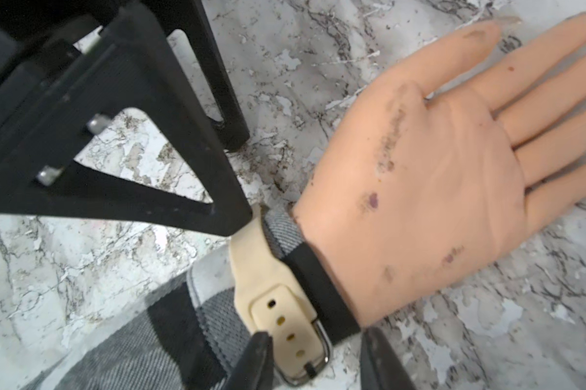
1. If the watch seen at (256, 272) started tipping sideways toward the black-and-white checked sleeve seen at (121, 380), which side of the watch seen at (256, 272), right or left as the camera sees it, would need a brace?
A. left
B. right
A.
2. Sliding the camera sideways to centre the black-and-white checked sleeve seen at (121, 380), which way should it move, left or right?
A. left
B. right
A.
